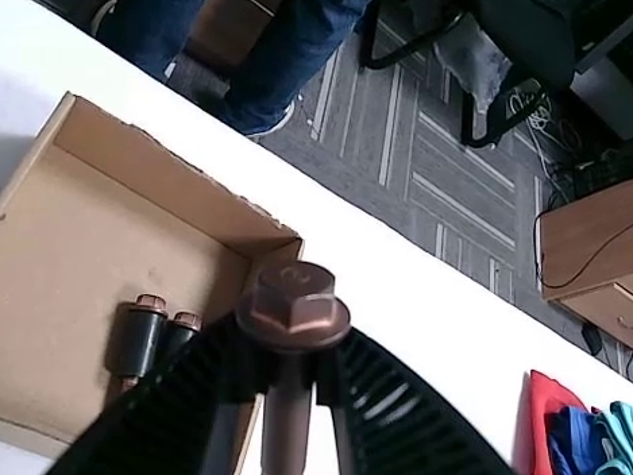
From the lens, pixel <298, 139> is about 64.2 in away.
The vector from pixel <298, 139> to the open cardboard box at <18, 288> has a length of 53.0 in.
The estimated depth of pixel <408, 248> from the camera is 20.9 in.
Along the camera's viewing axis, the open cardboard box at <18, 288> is 12.6 in out.
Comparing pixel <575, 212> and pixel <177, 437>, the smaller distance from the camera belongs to pixel <177, 437>.
